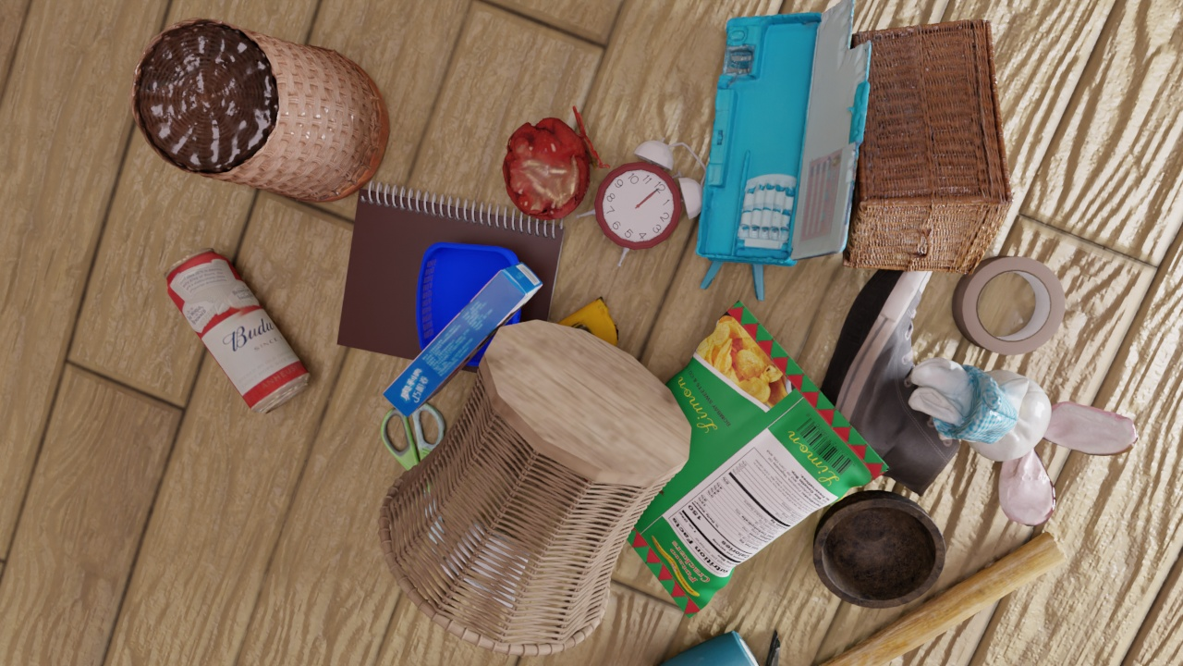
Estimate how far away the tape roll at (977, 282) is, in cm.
81.1
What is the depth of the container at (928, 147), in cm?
72.9
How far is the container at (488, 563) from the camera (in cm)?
84.0
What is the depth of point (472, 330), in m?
0.732
